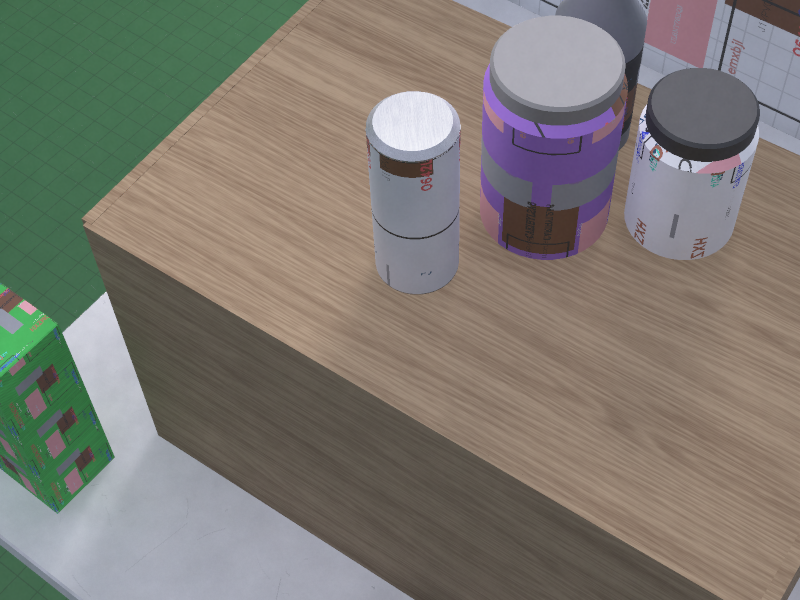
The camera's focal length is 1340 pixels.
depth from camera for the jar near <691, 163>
about 775 millimetres
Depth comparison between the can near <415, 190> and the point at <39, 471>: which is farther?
the point at <39, 471>
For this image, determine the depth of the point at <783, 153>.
about 899 millimetres
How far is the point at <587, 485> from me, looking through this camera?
about 760 millimetres
